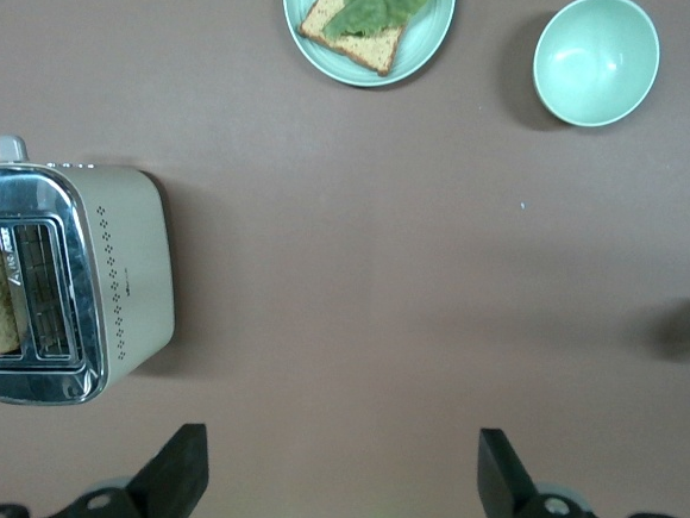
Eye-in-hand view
Question: What two moves in the plane at right angles to the fingers would put the TCP in line with the toaster?
Answer: 27.5 centimetres left; 8.0 centimetres up

Question: How far ahead of the fingertips, along the gripper's axis, is the toaster?
Answer: 28.7 centimetres

